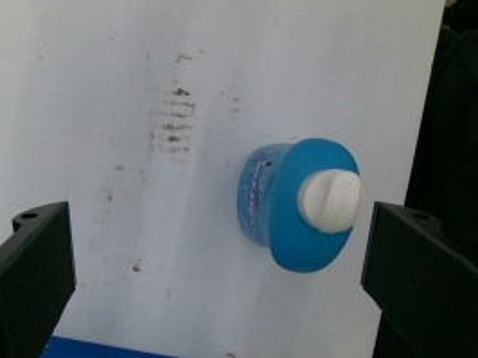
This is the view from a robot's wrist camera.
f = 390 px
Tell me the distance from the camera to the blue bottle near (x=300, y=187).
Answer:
The blue bottle near (x=300, y=187) sits about 0.213m away.
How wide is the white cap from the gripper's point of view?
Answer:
I'd estimate 0.029m.
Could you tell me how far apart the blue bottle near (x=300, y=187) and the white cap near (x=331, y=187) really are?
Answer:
It comes to 0.023m.
